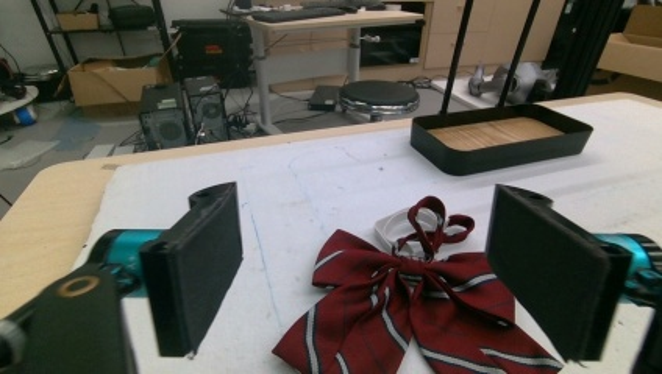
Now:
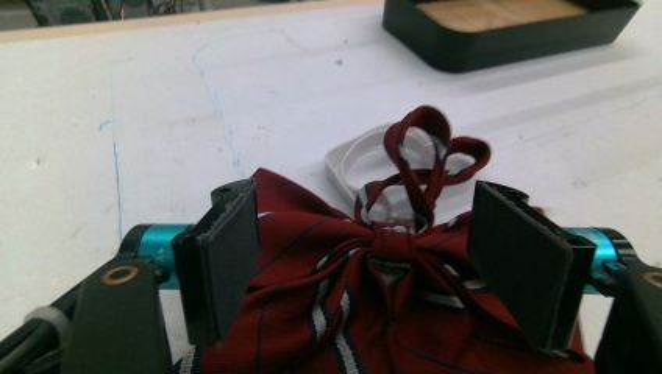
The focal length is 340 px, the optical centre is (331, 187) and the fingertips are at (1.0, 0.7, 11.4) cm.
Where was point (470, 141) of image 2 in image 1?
[462, 217]
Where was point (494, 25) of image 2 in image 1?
[489, 144]
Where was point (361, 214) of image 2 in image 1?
[395, 252]
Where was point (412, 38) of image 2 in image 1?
[429, 153]
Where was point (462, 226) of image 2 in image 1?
[452, 260]
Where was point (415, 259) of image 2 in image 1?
[424, 274]
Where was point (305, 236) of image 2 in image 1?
[364, 262]
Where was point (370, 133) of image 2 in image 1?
[400, 212]
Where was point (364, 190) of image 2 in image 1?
[397, 242]
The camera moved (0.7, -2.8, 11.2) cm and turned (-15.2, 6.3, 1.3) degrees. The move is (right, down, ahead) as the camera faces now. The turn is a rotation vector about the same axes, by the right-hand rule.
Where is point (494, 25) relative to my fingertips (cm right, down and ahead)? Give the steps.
Same point in image 1: (489, 144)
Lens distortion: small
With the camera's turn undone = (489, 144) rotated by (15.2, -6.3, -1.3) degrees = (453, 48)
Shift in x = 453 − 494 = -41 px
Pixels from centre = 453 − 331 = 122 px
Depth = (focal length × move right − pixels from centre × move ahead) ÷ shift = (340 × 0.7 − 122 × 11.2) ÷ (-41) = (238 − 1366.4) ÷ (-41) = -1128.4 ÷ (-41) = 27.5 cm
Right of the camera ≈ 13.4 cm
Down from the camera ≈ -13.3 cm
From the fingertips = (right, down, depth) − fingertips = (13.4, -13.3, 27.5) − (1.0, 0.7, 11.4) = (12.4, -14.0, 16.1) cm
Between the fingers? no
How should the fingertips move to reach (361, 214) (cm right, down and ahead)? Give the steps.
Same point in image 1: (395, 252)
Lens distortion: small
With the camera's turn undone = (395, 252) rotated by (15.2, -6.3, -1.3) degrees = (356, 160)
Shift in y = 160 − 214 = -54 px
Pixels from centre = 160 − 187 = -27 px
Depth = (focal length × move down − pixels from centre × move ahead) ÷ shift = (340 × (-2.8) − (-27) × 11.2) ÷ (-54) = (-952 − (-302.4)) ÷ (-54) = -649.6 ÷ (-54) = 12.0 cm
Right of the camera = (x − centre x) × depth ÷ focal length = (361 − 331) × 12.0 ÷ 340 = 1.1 cm
Down from the camera = (y − centre y) × depth ÷ focal length = (214 − 187) × 12.0 ÷ 340 = 1.0 cm
From the fingertips = (right, down, depth) − fingertips = (1.1, 1.0, 12.0) − (1.0, 0.7, 11.4) = (0.1, 0.3, 0.6) cm
Between the fingers? maybe
